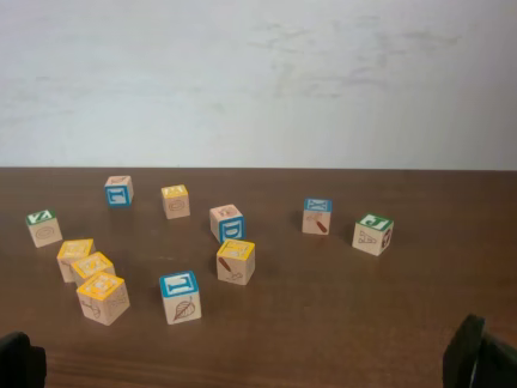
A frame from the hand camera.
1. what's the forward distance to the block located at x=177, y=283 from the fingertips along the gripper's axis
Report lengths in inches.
8.2 inches.
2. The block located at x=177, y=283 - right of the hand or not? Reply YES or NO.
NO.
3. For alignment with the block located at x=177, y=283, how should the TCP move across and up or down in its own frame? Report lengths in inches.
Left 1.6 inches, down 4.8 inches.
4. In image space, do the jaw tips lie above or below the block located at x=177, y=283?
Below.
